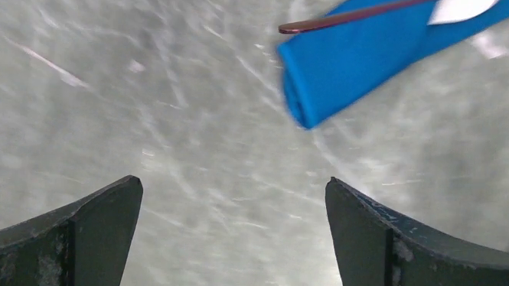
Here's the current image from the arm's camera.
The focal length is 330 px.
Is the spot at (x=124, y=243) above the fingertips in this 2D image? No.
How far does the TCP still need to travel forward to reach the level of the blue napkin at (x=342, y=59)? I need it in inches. 7.1 inches from the fingertips.
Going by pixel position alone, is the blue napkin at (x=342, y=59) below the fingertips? No.
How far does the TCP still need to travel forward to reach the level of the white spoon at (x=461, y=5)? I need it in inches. 8.3 inches from the fingertips.
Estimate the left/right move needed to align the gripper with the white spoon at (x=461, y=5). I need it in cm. 20.5 centimetres to the right, more or less.
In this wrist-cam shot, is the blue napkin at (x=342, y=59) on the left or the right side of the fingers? Right!
